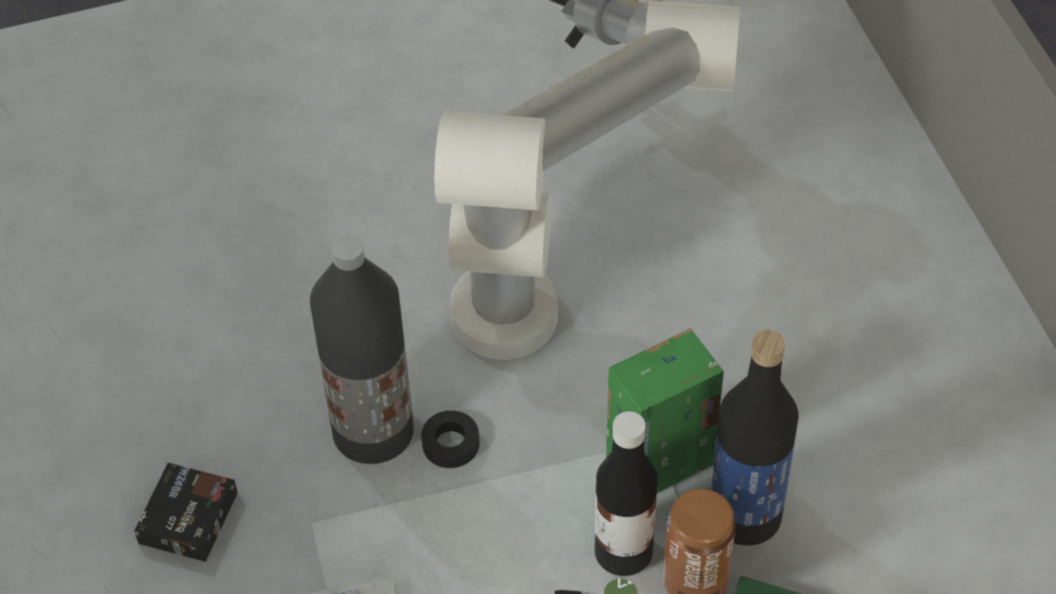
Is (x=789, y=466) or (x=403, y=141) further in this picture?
(x=403, y=141)

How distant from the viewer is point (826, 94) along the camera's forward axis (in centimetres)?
241.0

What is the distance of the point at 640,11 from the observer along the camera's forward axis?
217.1 cm

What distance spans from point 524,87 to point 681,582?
0.74 m

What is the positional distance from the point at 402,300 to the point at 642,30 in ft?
1.32

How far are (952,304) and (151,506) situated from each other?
905 millimetres

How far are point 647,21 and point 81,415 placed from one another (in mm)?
744

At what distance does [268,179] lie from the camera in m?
2.34

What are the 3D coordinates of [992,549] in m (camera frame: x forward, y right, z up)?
(2.020, 0.476, -0.258)

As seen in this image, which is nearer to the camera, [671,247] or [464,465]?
[464,465]

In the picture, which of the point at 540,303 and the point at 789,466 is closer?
the point at 789,466

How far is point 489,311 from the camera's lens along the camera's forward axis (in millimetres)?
2147

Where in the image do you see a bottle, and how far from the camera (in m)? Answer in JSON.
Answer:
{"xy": [756, 443], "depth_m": 1.878}

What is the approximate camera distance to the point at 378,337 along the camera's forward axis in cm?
192.6

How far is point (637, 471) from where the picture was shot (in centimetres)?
187.7

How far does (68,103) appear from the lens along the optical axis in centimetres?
242.1

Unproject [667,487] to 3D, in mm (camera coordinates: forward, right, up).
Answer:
(2066, 146, -200)

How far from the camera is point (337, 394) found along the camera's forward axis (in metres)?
2.00
